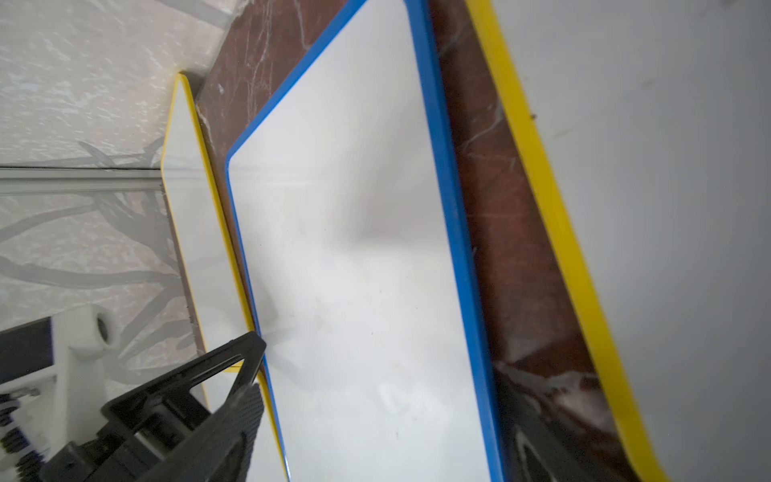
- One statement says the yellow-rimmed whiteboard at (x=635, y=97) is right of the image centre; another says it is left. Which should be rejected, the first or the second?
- the second
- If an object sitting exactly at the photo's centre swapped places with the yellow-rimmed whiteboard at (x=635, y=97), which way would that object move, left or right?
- right
